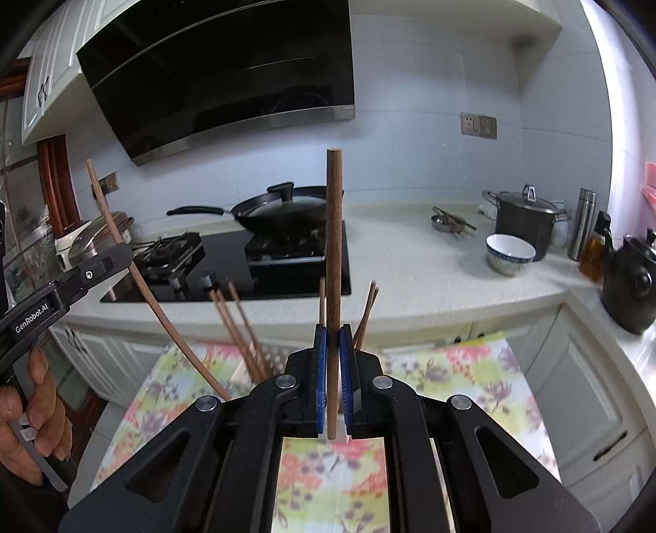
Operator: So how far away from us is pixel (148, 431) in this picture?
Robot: Depth: 320 millimetres.
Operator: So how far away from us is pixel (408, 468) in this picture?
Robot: Depth: 44 millimetres.
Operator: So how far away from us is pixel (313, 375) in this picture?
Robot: Depth: 83 millimetres.
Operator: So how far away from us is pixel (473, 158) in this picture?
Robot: Depth: 824 millimetres.
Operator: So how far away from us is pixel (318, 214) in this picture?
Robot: Depth: 586 millimetres.
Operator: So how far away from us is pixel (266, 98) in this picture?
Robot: Depth: 638 millimetres.
